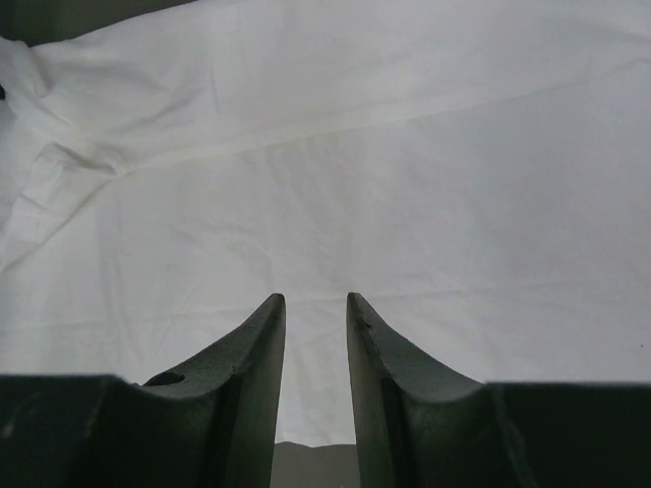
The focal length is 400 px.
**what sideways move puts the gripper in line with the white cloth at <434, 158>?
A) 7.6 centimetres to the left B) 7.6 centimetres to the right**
B

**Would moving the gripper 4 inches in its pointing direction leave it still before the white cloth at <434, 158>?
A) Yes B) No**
A

